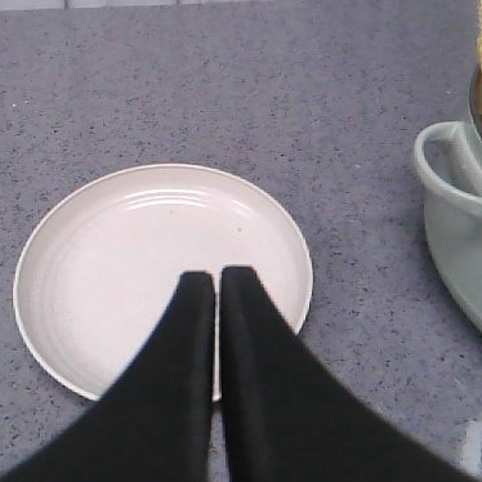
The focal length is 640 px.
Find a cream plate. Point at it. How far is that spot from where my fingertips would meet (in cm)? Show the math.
Where the fingertips would meet: pixel (215, 310), depth ≈ 12.0 cm
Cream plate: pixel (105, 258), depth ≈ 46.1 cm
Ahead = object depth - fingertip depth = 46.1 - 12.0 = 34.1 cm
Right of the fingertips ≈ -7.8 cm
Down from the fingertips ≈ 4.8 cm
Total distance = sqrt(ahead^2 + right^2 + down^2) = sqrt(34.1^2 + (-7.8)^2 + 4.8^2) = 35.3 cm
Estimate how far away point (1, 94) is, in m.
0.62
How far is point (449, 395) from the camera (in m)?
0.40
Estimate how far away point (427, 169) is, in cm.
36.1
